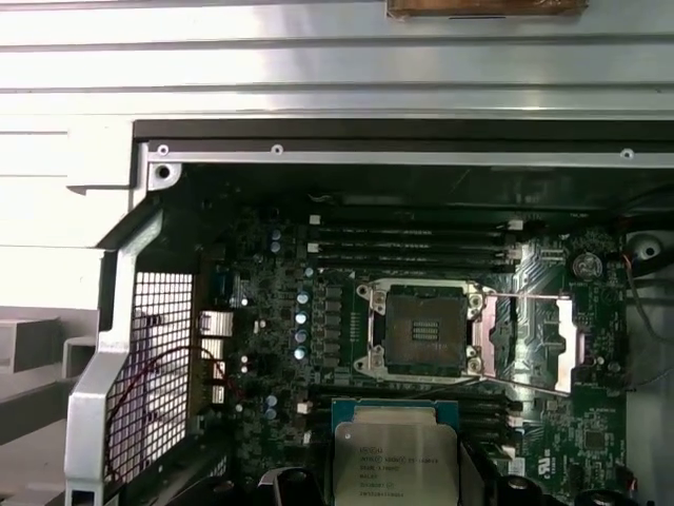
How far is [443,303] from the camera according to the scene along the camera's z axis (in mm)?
304

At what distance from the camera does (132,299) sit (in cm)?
19.1

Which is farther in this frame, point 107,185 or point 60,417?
point 60,417

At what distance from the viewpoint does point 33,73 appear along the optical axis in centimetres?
37.0

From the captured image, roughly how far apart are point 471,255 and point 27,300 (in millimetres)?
374

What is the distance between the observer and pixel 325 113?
34.4 centimetres

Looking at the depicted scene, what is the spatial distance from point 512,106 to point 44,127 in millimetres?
402

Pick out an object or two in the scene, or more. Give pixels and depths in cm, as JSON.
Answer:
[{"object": "cpu", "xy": [395, 459], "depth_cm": 13.5}]

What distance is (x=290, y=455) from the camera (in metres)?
0.31

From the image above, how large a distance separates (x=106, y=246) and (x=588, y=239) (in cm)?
30.8

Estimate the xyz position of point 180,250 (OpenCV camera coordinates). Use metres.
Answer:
(-0.089, -0.005, 0.235)

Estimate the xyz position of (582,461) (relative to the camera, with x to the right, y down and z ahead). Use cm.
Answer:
(17.4, 14.4, 29.2)

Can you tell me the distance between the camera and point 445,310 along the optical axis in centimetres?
30.4

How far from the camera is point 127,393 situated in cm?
20.5

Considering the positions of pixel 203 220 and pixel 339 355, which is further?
pixel 339 355

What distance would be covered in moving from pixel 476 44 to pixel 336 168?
9.21 inches

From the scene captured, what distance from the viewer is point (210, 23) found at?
357mm

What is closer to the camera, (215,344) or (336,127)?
(336,127)
